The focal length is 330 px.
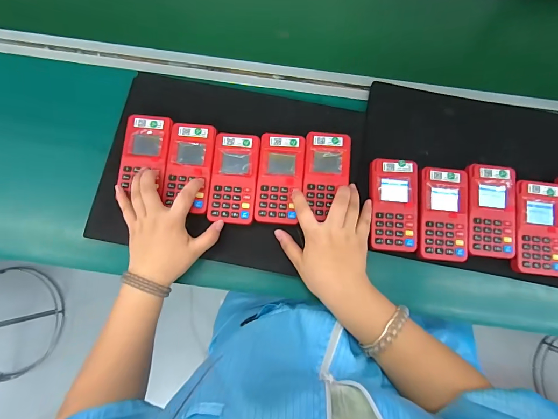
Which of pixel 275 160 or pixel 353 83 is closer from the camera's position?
pixel 275 160

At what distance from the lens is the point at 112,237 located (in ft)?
1.49

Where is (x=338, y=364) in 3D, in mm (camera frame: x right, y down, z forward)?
(63, 163, 356)

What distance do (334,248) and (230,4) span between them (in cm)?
65.2

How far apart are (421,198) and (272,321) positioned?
9.81 inches

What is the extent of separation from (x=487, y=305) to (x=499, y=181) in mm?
168

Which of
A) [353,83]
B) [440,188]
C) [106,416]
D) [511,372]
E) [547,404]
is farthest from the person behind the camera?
[511,372]

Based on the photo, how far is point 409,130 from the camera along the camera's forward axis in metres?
0.46

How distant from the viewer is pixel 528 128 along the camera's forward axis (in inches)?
18.76

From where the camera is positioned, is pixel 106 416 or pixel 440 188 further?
pixel 440 188

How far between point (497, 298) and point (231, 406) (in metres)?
0.38

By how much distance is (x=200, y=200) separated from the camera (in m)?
0.44

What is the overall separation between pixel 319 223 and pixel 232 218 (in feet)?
0.38

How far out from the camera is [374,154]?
45.5cm

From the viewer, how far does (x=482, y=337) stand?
120.6 cm

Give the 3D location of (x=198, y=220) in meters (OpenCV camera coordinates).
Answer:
(-0.105, 0.013, 0.433)

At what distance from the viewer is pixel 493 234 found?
42.6 centimetres

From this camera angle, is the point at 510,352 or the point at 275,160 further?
the point at 510,352

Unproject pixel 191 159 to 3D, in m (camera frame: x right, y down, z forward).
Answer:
(-0.118, -0.070, 0.441)

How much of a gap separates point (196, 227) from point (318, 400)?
9.97 inches

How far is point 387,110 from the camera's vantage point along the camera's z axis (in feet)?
1.50

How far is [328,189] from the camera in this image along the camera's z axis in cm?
43.8

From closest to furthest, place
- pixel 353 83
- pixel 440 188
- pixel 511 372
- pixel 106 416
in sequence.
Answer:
pixel 106 416, pixel 440 188, pixel 353 83, pixel 511 372
